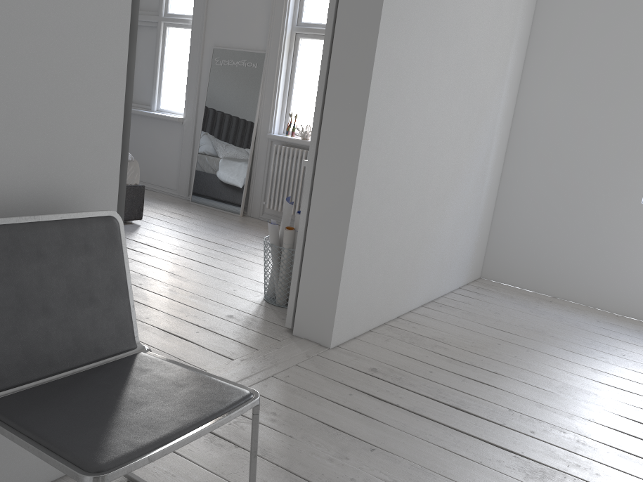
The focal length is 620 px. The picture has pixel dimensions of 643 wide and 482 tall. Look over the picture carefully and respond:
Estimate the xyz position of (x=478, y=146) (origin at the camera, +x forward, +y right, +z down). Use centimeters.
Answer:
(416, 105, -63)

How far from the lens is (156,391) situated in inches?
55.2

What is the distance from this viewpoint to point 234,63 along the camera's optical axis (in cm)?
598

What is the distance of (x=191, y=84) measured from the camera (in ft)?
20.7

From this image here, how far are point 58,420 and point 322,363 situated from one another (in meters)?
1.69

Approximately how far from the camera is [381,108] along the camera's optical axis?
289 cm

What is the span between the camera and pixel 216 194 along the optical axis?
615 cm

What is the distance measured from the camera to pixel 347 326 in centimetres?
311

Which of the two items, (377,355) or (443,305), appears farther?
(443,305)

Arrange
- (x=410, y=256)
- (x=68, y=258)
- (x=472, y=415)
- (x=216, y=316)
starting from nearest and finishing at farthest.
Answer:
(x=68, y=258), (x=472, y=415), (x=216, y=316), (x=410, y=256)

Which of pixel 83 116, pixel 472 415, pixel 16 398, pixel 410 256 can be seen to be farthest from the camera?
pixel 410 256

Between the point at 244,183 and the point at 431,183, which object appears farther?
the point at 244,183

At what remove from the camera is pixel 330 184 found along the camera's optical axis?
2.92m

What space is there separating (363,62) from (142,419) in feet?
6.45

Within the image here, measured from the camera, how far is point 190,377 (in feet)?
4.88

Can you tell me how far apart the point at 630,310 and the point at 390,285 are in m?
2.04

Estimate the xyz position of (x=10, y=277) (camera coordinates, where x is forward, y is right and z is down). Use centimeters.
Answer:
(134, -67, 8)

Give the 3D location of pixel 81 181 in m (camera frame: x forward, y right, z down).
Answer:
(1.61, -0.62, -0.15)

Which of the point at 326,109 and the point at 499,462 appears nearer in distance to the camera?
the point at 499,462

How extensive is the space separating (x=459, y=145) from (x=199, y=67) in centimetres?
333

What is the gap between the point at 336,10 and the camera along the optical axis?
284 cm

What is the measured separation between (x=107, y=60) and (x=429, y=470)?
159 centimetres

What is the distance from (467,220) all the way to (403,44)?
1.73 meters
